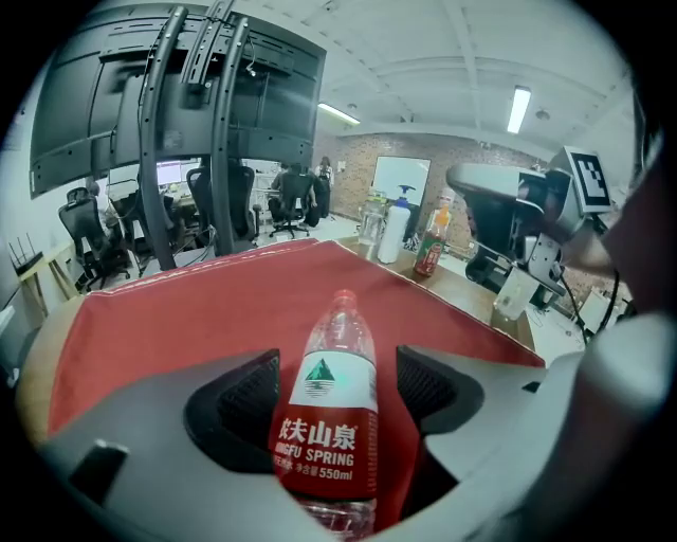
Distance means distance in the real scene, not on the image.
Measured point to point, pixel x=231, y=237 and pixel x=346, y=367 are 0.591 m apart.
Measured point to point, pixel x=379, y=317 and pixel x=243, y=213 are 1.423 m apart.
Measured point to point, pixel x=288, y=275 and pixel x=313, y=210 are 2.986 m apart.
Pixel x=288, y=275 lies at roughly 0.298 m from the camera.
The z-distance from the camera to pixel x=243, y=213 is 1.213 m.
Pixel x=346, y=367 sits 0.100 m from the camera.
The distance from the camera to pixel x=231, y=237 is 0.504 m.
